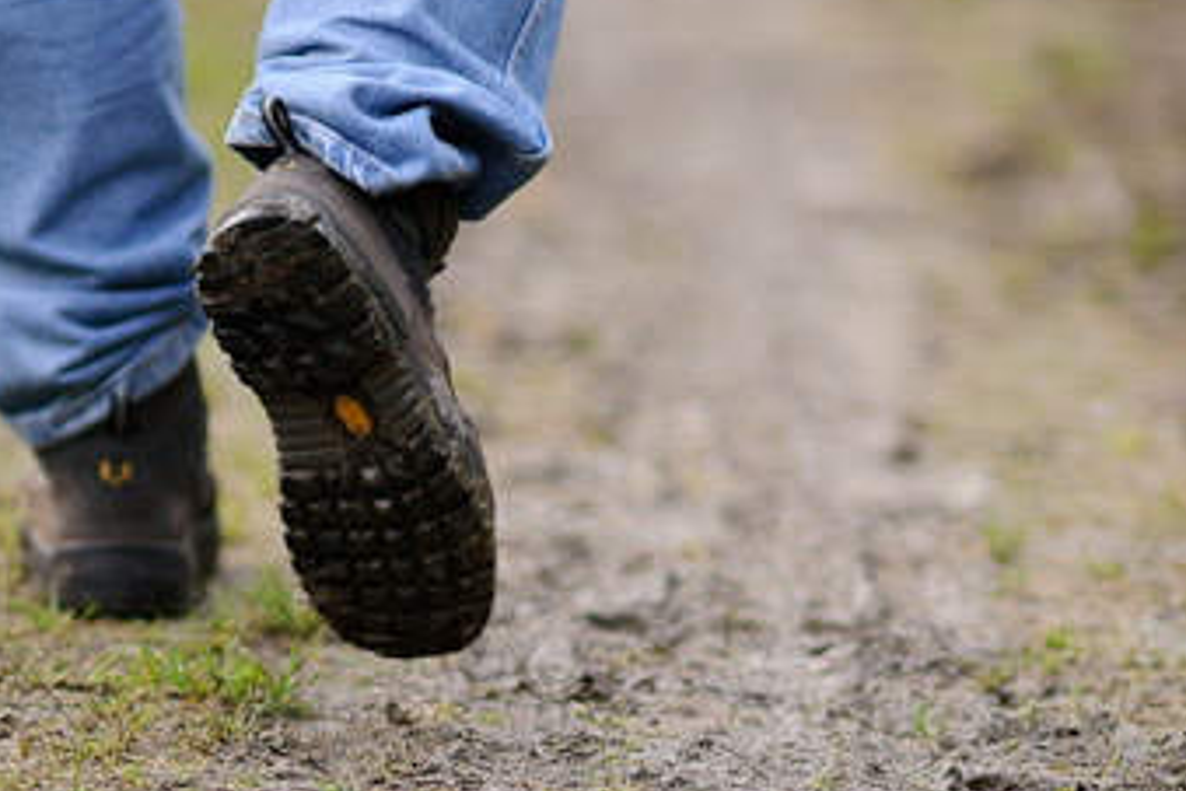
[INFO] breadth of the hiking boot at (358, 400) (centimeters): 9
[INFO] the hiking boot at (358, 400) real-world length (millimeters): 280
